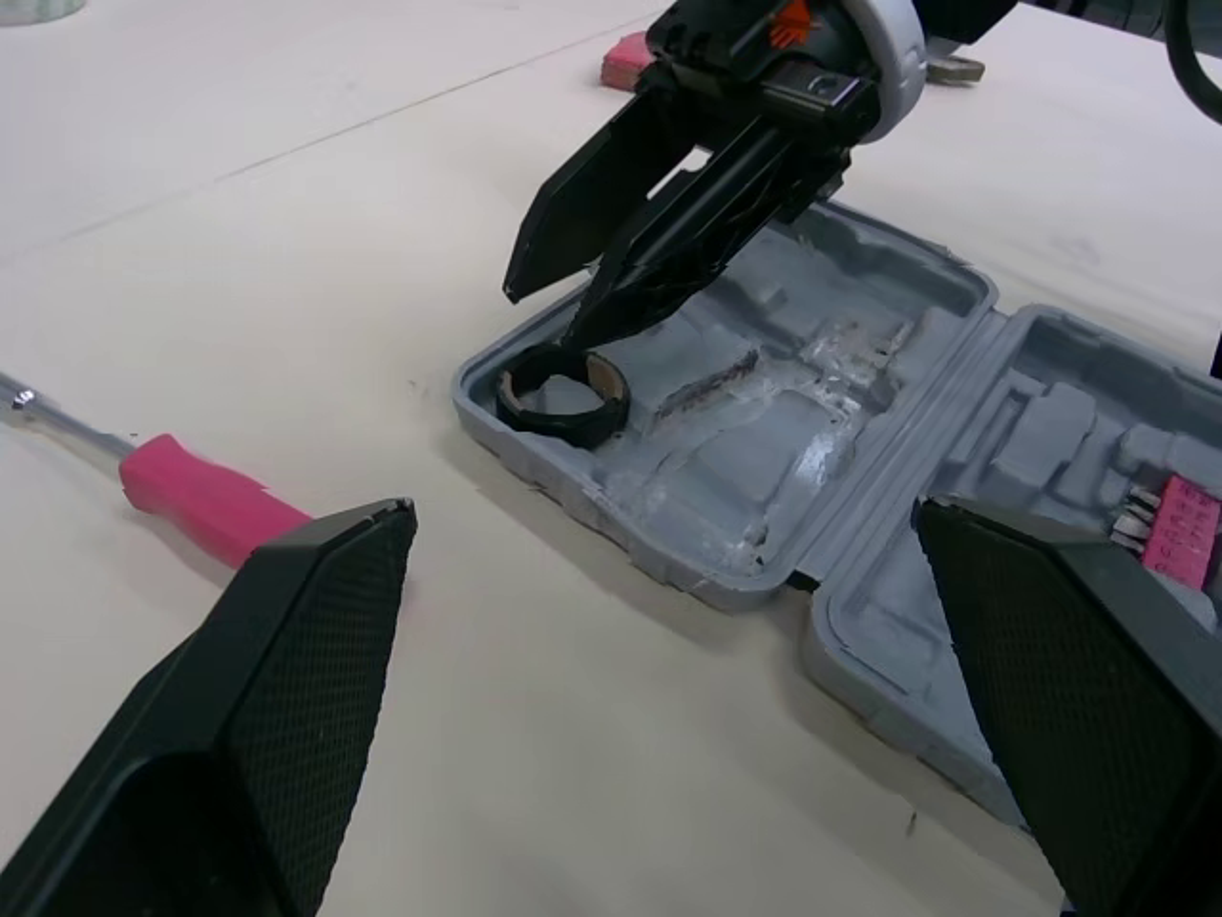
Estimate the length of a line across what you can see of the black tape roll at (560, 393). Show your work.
True size ≈ 4.3 cm
Endpoints: (501, 376), (628, 412)
Size in the image = √((628 - 501)² + (412 - 376)²) = 132 px
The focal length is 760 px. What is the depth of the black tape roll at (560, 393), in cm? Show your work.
Distance from the camera = focal length × true size / size in the image = 760 × 4.3 / 132 = 24.8 cm
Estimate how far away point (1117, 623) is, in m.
0.063
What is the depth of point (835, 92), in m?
0.176
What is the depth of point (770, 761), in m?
0.187
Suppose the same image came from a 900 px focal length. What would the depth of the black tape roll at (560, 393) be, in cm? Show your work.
Distance from the camera = focal length × true size / size in the image = 900 × 4.3 / 132 = 29.3 cm
